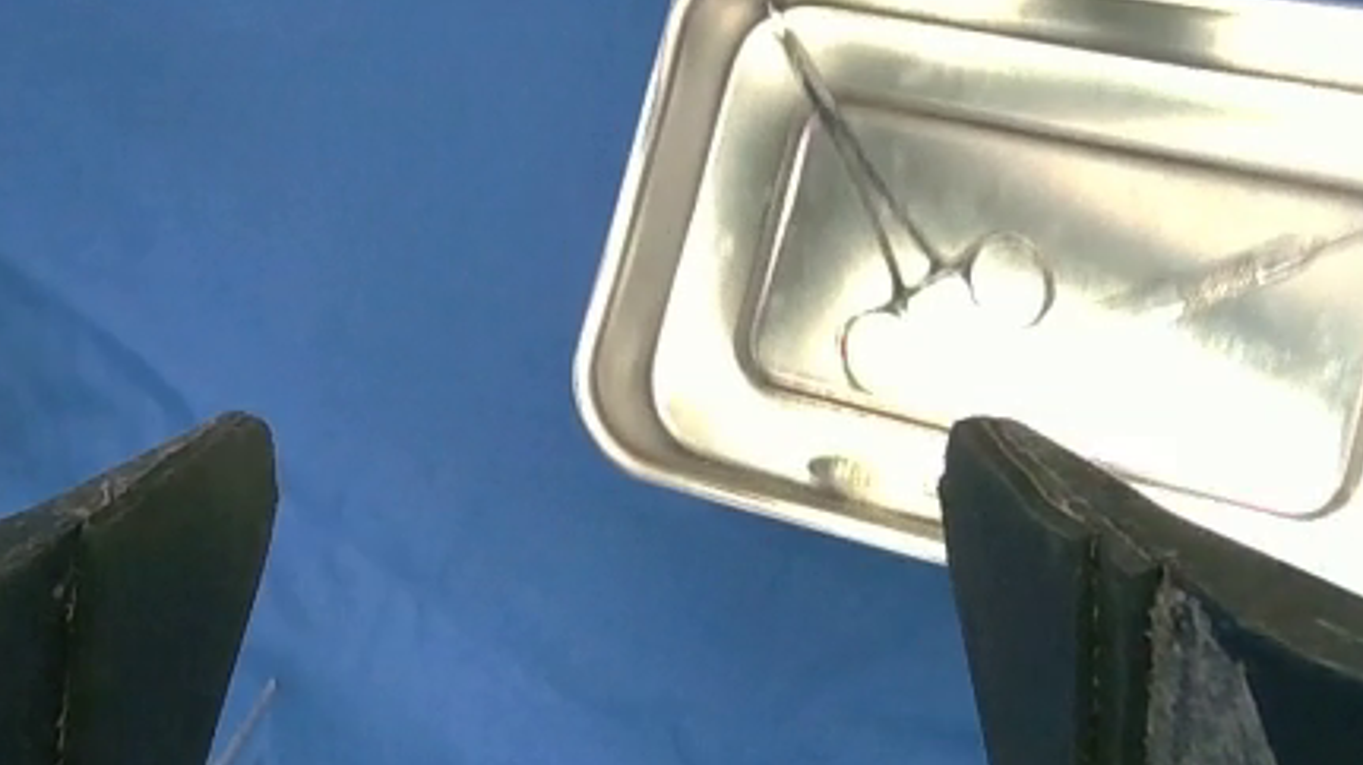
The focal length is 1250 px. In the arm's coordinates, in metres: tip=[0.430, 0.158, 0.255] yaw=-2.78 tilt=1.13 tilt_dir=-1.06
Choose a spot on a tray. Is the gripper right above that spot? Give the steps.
Tray: at (1272, 251)
Spot straight below the gripper: (839, 513)
Error right in the picture ≈ 0.119 m
Error up in the picture ≈ 0.071 m
Picture right, in the arm's axes = (cos(yaw), sin(yaw)) = (cos(-2.78), sin(-2.78)) = (-0.935, -0.354)
Picture up, in the arm's axes = (-sin(yaw), cos(yaw)) = (0.354, -0.935)
Move = error right × picture right + error up × picture up = 0.119 × (-0.935, -0.354) + 0.071 × (0.354, -0.935) = (-0.086, -0.109) m
Goal = tip + move = (0.430, 0.158) + (-0.086, -0.109) = (0.344, 0.049) m
Distance to move = √((-0.086)² + (-0.109)²) = 0.139 m
Lined up (within 0.02 m)? 0.139 ≥ 0.02, so no
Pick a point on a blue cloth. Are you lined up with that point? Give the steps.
Blue cloth: at (169, 61)
Spot straight below the gripper: (839, 513)
Error right in the picture ≈ -0.243 m
Error up in the picture ≈ 0.169 m
Picture right, in the arm's axes = (cos(yaw), sin(yaw)) = (cos(-2.78), sin(-2.78)) = (-0.935, -0.354)
Picture up, in the arm's axes = (-sin(yaw), cos(yaw)) = (0.354, -0.935)
Move = error right × picture right + error up × picture up = -0.243 × (-0.935, -0.354) + 0.169 × (0.354, -0.935) = (0.287, -0.072) m
Goal = tip + move = (0.430, 0.158) + (0.287, -0.072) = (0.717, 0.086) m
Distance to move = √(0.287² + (-0.072)²) = 0.296 m
Lined up (within 0.02 m)? 0.296 ≥ 0.02, so no
